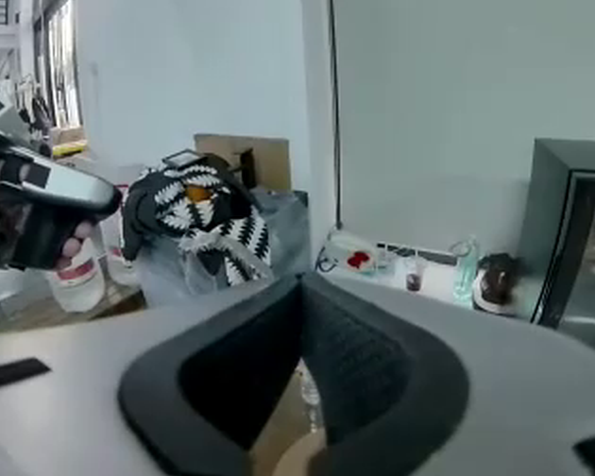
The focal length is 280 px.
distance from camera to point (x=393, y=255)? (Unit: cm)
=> about 130.8 centimeters
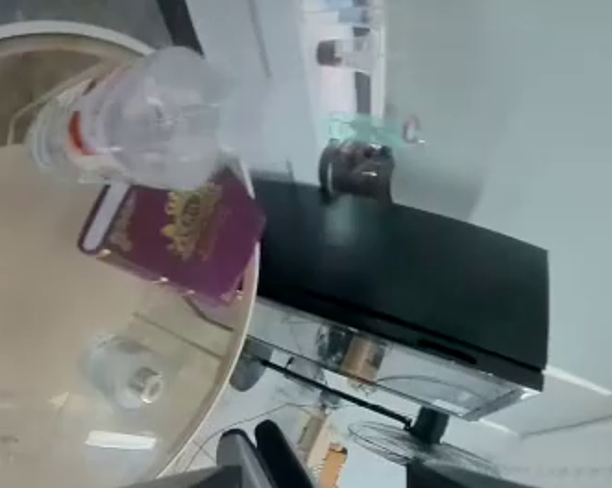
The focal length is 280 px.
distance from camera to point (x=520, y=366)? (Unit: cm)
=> about 42.4 centimeters
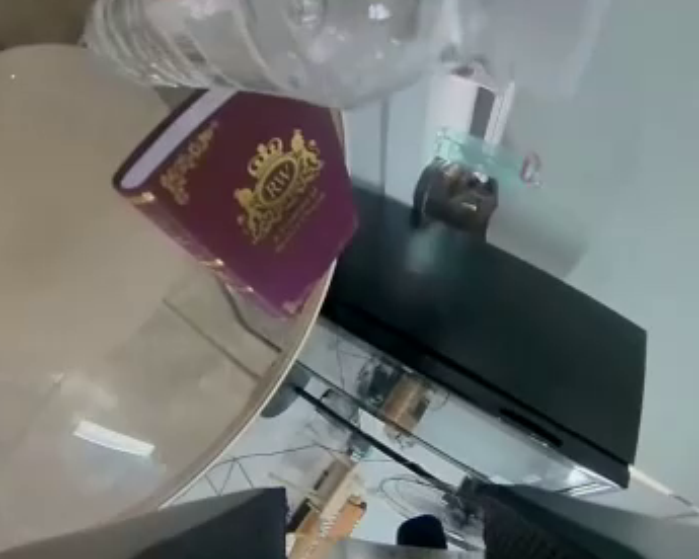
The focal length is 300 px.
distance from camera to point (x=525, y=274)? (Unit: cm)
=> about 63.7 centimeters
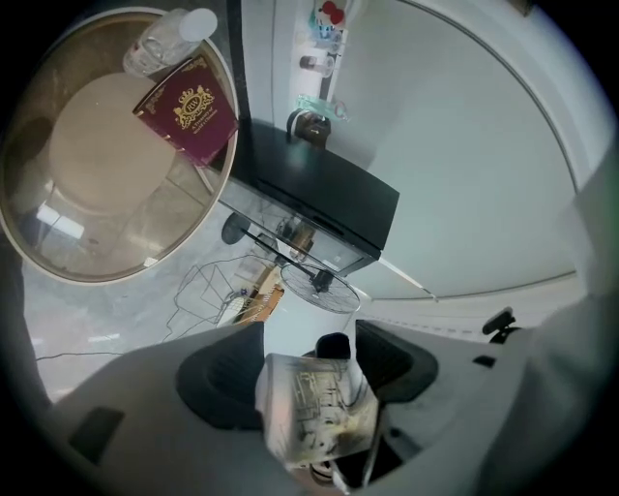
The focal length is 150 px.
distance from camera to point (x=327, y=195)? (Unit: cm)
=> about 54.5 centimeters
